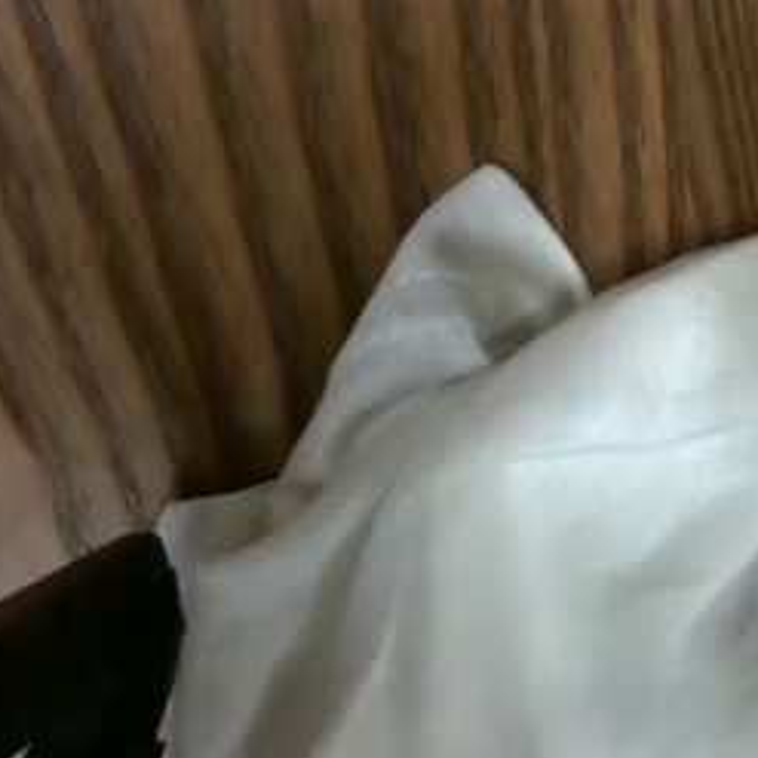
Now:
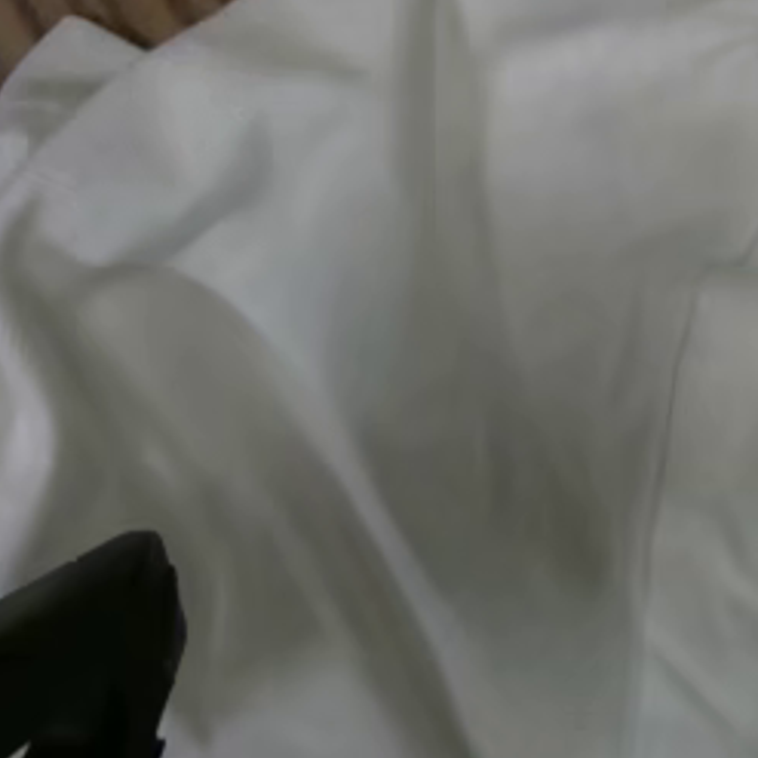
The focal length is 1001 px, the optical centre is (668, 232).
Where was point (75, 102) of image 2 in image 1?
[505, 309]
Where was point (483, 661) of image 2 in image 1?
out of view
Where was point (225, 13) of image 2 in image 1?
[686, 260]
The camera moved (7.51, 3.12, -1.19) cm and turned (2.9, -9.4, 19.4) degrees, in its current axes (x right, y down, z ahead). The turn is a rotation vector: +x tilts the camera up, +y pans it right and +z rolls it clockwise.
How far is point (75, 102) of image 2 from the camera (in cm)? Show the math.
In image 1: (505, 309)
Lens distortion: small
With the camera's turn undone = (505, 309) rotated by (-2.9, 9.4, -19.4) degrees = (710, 380)
Shift in x = 710 - 75 = 635 px
Pixels from centre = 710 - 668 = 42 px
Depth = (focal length × move right - pixels from centre × move ahead) / shift = (1001 × 7.51 - 42 × (-1.19)) / 635 = (7517.51 - (-49.98)) / 635 = 7567.49 / 635 = 11.9 cm
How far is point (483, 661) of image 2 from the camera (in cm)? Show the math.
In image 1: out of view, so can't triangulate
Depth by eye ≈ 15.6 cm
